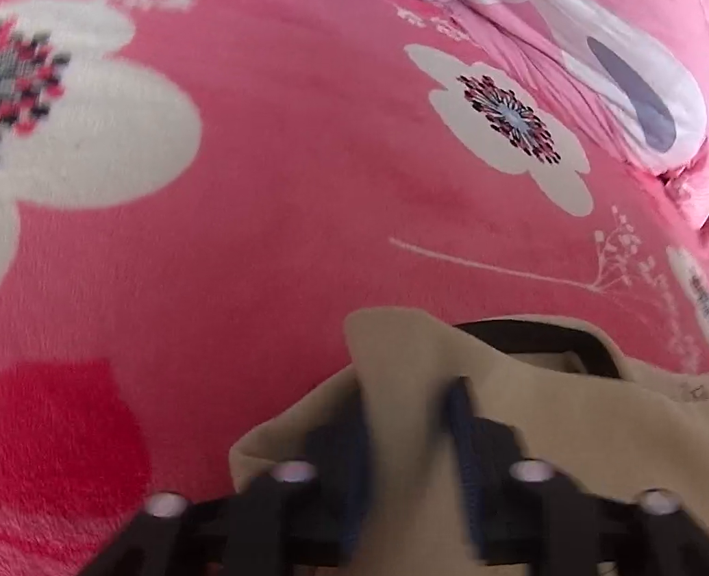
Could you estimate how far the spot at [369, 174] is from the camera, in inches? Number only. 8.5
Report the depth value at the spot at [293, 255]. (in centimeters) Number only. 16.1
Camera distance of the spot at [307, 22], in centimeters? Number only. 28.4
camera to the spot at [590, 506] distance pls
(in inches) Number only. 2.5
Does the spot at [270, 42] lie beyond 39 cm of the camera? No.
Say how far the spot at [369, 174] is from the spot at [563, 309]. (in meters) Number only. 0.148
